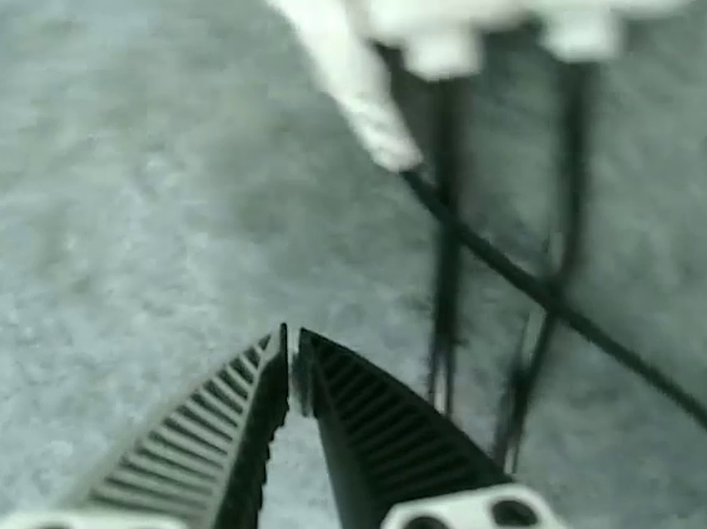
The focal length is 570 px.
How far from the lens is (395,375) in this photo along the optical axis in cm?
12.4

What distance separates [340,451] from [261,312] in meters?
0.041

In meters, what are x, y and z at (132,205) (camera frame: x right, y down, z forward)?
(-0.046, -0.012, 0.119)

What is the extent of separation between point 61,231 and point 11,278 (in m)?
0.017

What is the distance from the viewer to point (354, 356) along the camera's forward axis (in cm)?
11.4

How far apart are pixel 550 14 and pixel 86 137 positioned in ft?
0.299

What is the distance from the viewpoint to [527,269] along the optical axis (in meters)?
0.115

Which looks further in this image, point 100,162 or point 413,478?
point 100,162

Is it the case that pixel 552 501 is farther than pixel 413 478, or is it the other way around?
pixel 552 501

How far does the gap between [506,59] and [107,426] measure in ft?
0.383

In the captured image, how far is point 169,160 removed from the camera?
0.380 feet

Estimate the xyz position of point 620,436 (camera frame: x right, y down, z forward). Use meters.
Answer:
(0.055, 0.035, 0.121)

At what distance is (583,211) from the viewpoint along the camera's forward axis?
11.1cm

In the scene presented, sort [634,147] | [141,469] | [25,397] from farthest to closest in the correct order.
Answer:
1. [25,397]
2. [634,147]
3. [141,469]

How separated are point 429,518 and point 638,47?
0.088 metres

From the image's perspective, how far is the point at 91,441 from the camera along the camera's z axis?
13.4cm

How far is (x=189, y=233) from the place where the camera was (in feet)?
0.390

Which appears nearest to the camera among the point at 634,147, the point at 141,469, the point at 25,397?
the point at 141,469

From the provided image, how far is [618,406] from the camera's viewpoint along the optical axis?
0.120m

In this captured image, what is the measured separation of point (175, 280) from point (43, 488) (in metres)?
0.065

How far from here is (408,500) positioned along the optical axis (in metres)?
0.081

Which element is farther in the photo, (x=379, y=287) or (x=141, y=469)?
(x=379, y=287)

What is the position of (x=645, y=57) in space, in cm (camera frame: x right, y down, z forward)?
(5.3, -3.8, 10.4)
